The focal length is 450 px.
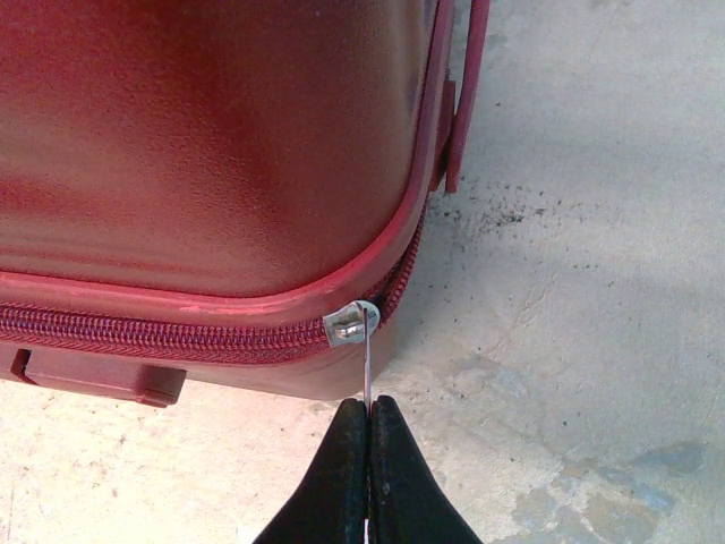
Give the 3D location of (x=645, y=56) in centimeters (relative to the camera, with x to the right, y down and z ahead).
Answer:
(20.1, -15.2, 31.3)

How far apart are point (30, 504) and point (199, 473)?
0.276 feet

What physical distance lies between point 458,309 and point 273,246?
0.18m

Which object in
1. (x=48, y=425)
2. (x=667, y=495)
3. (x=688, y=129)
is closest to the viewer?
(x=667, y=495)

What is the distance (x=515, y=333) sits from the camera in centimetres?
23.4

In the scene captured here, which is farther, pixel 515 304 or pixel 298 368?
pixel 515 304

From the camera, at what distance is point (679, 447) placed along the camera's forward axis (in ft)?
0.67

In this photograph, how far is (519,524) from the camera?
0.20 meters

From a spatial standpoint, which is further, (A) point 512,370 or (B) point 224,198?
(A) point 512,370

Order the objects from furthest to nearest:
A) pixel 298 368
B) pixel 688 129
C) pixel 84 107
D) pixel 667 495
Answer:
pixel 688 129 → pixel 667 495 → pixel 298 368 → pixel 84 107

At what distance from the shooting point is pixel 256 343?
102mm

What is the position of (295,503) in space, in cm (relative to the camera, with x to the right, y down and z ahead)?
(-0.9, 3.0, 5.7)

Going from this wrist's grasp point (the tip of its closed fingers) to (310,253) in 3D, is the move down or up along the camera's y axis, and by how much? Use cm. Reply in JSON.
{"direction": "up", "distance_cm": 3.6}

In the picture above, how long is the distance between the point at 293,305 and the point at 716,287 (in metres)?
0.25

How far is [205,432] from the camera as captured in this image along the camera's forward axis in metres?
0.22

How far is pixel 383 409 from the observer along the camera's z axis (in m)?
0.08

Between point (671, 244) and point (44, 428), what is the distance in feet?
1.17

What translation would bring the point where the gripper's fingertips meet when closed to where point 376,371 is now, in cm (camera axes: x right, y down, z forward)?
(0.5, 1.7, 12.0)

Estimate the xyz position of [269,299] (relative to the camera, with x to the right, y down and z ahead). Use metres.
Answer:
(-0.020, 0.006, 0.095)

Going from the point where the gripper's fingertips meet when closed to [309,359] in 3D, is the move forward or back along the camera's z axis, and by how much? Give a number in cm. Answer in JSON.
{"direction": "forward", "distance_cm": 2.0}

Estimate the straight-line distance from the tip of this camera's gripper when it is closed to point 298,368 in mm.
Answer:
36

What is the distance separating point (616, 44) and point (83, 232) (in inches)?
14.58

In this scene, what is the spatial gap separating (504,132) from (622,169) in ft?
0.25

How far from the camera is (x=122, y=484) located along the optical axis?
0.22 metres

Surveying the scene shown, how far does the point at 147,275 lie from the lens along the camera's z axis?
0.313ft

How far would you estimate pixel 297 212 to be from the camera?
7.7cm

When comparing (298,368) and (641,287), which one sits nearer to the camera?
(298,368)
